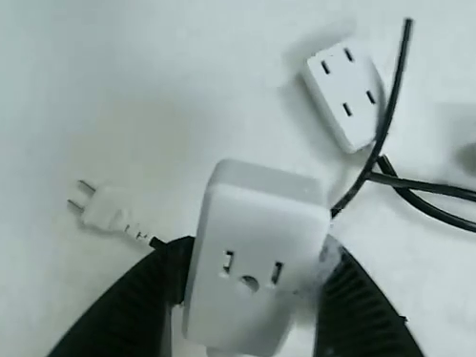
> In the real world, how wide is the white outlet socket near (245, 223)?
Probably around 3.5 centimetres.
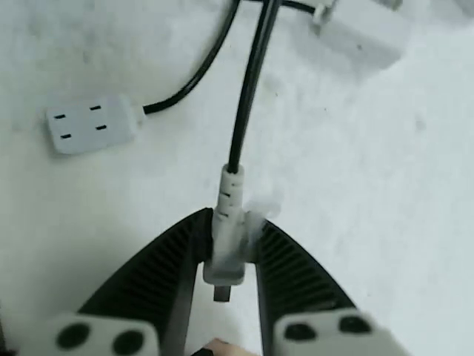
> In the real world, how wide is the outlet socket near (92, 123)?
Probably around 3.2 centimetres.
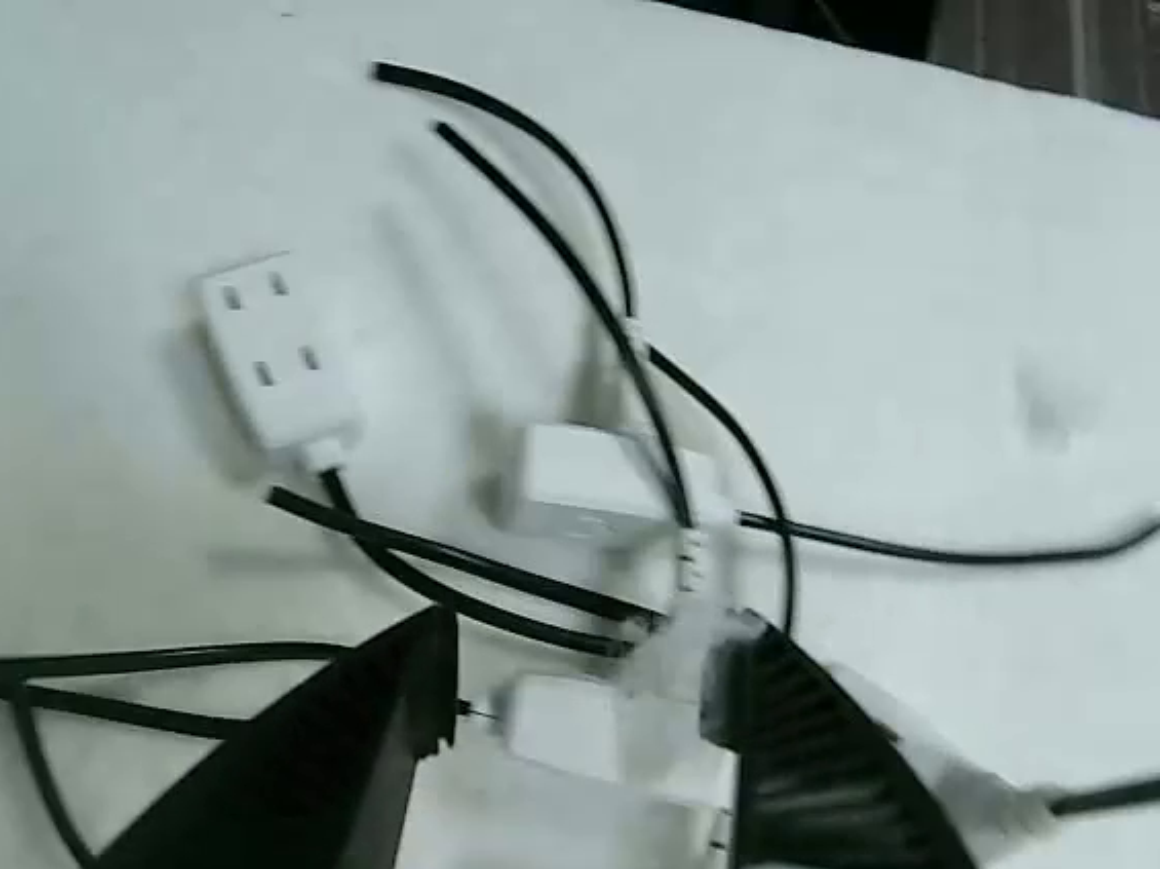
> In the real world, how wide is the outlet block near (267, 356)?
Probably around 2.6 centimetres.
